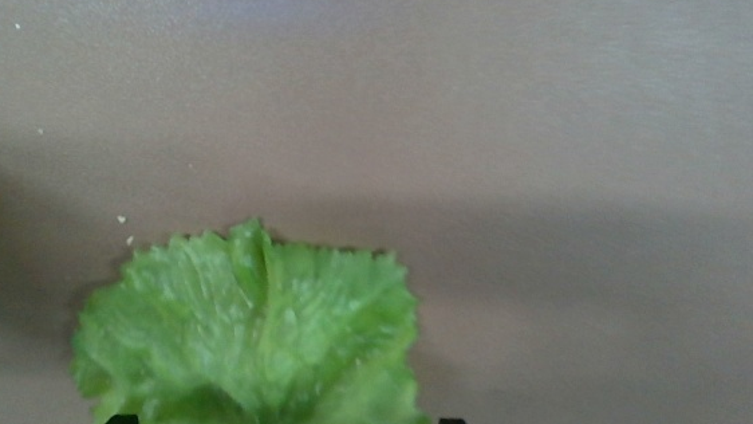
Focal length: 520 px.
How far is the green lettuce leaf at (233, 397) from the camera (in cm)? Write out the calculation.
True size ≈ 10.3 cm
Edges: (95, 417), (411, 373)
Apparent size = √((411 − 95)² + (417 − 373)²) = 319 px
Depth = focal length × true size / apparent size = 520 × 10.3 / 319 = 16.8 cm
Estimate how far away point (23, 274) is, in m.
0.170
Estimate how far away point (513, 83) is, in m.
0.156
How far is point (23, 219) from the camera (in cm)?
16.5
